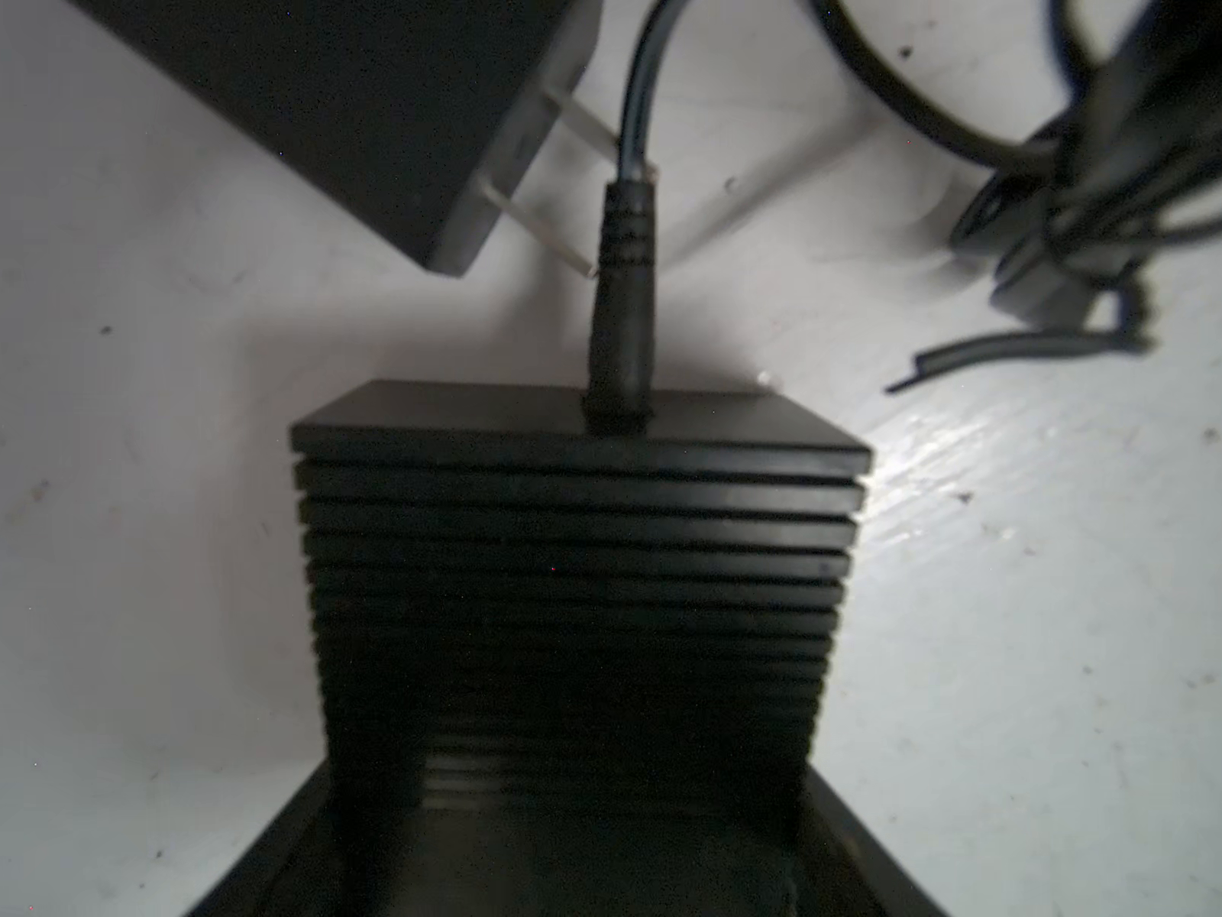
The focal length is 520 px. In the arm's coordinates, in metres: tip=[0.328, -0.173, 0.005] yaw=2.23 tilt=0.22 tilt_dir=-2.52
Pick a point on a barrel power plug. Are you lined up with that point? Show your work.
Barrel power plug: at (621, 318)
Spot straight below the gripper: (553, 745)
Gap right in the picture: about 0.007 m
Gap up in the picture: about 0.071 m
Picture right, in the arm's axes = (cos(yaw), sin(yaw)) = (cos(2.23), sin(2.23)) = (-0.612, 0.790)
Picture up, in the arm's axes = (-sin(yaw), cos(yaw)) = (-0.790, -0.612)
Move = gap right * picture right + gap up * picture up = 0.007 * (-0.612, 0.790) + 0.071 * (-0.790, -0.612) = (-0.060, -0.038) m
New position = tip + move = (0.328, -0.173) + (-0.060, -0.038) = (0.268, -0.211) m
Length of the move = sqrt((-0.060)^2 + (-0.038)^2) = 0.071 m
Lined up (within 0.02 m)? 0.071 >= 0.02, so no
